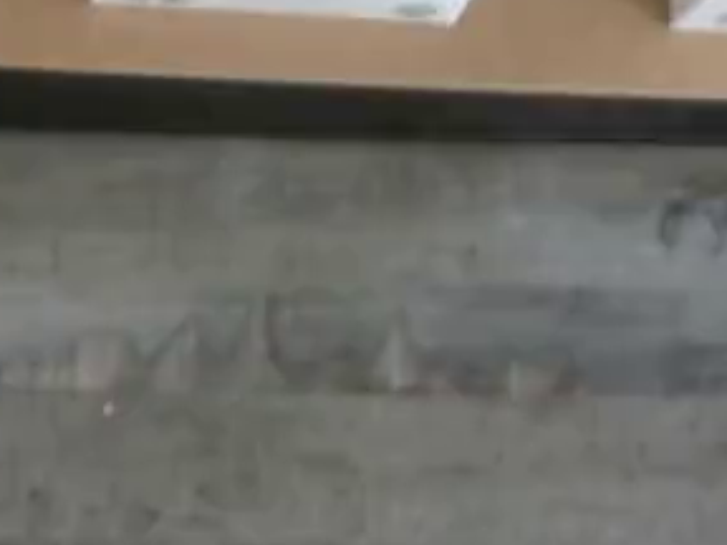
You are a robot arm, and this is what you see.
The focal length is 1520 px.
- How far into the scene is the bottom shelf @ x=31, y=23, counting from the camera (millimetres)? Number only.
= 489
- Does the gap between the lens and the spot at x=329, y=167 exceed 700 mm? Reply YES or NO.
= NO.
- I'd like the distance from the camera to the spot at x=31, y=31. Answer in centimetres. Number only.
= 49
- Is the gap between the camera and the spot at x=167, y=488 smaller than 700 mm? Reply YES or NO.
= YES.
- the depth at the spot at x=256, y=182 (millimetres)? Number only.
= 564
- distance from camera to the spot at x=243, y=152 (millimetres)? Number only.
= 566
